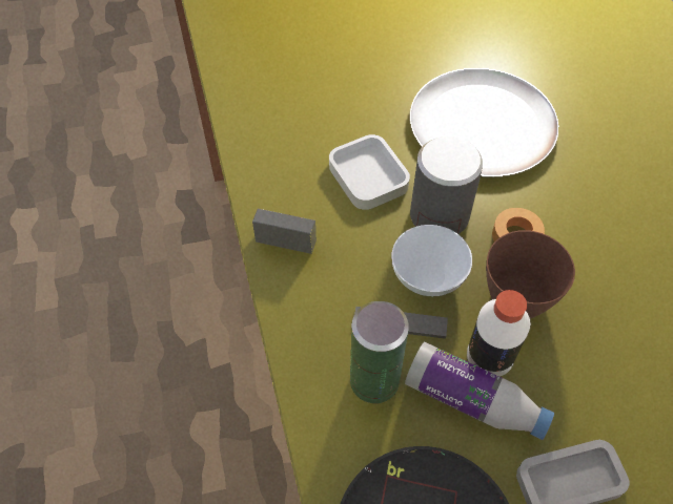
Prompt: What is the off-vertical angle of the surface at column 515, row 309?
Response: About 89°.

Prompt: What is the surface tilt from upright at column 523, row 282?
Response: About 88°.

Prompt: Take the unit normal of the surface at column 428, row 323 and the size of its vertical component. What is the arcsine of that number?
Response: About 90°.

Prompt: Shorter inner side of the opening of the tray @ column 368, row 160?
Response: About 7.0 centimetres.

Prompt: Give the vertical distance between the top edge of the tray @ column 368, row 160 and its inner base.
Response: About 1.5 centimetres.

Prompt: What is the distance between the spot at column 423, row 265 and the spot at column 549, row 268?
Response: About 14.4 centimetres.

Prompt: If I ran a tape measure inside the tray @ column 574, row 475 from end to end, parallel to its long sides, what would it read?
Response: About 8.5 centimetres.

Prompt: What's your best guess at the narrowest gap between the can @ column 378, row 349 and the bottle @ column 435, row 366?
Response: About 0.6 centimetres.

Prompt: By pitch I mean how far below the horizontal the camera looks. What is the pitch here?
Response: About 56°.

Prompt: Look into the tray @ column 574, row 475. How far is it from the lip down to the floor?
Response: About 0.8 centimetres.

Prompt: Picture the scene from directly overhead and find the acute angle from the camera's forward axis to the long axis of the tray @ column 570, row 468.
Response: About 76°.

